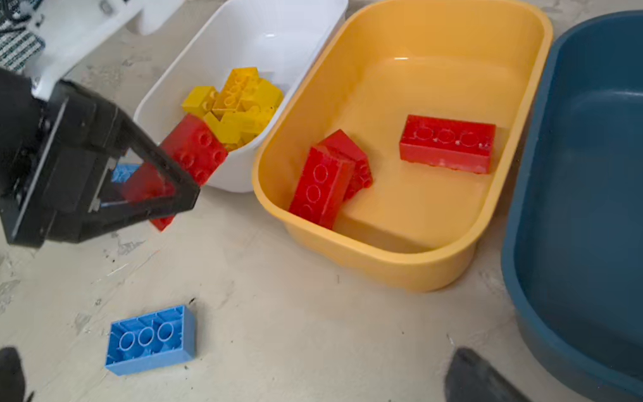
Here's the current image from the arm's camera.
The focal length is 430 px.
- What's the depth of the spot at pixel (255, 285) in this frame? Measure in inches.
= 14
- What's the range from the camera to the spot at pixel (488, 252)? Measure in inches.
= 13
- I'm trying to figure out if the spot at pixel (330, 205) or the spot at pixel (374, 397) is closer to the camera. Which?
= spot at pixel (374, 397)
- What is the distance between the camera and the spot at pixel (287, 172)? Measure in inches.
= 14
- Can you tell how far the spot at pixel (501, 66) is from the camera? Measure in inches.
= 16
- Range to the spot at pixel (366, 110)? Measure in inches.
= 17
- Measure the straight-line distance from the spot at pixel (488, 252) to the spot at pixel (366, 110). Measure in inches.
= 6
